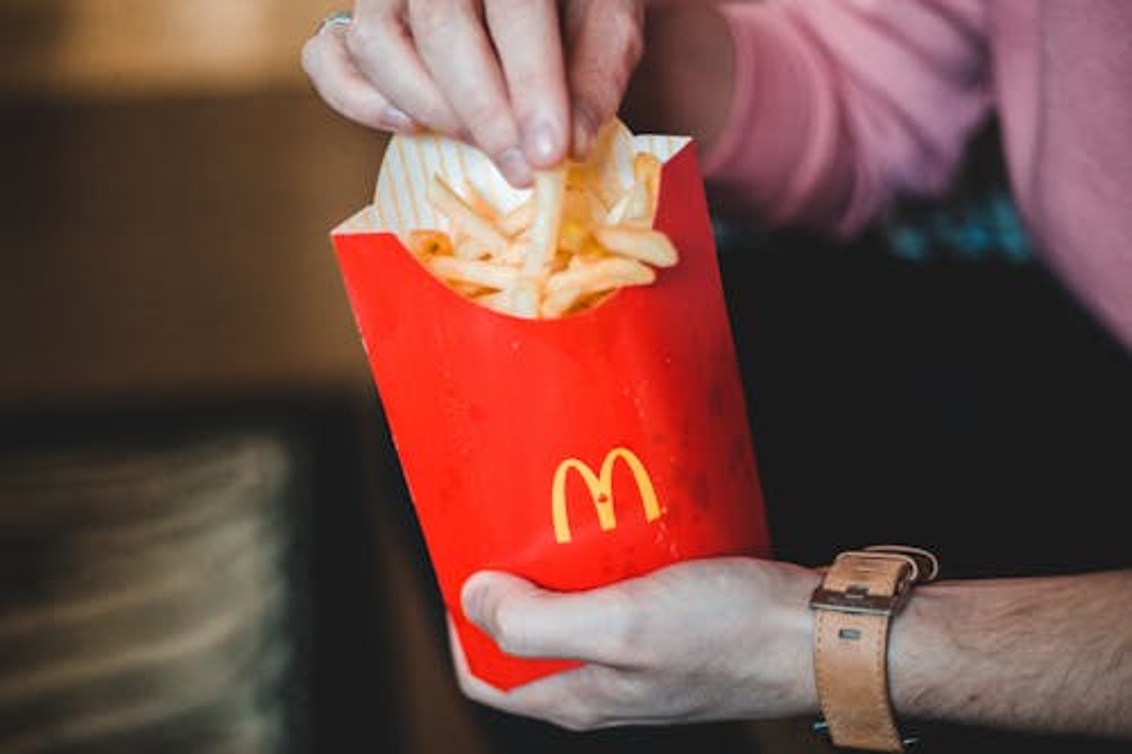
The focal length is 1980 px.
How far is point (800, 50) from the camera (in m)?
0.832
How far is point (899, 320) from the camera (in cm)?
85.2
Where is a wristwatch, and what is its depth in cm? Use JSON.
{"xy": [861, 641], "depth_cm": 61.9}
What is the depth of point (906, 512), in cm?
77.8
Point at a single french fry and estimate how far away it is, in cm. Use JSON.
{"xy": [592, 281], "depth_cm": 58.2}
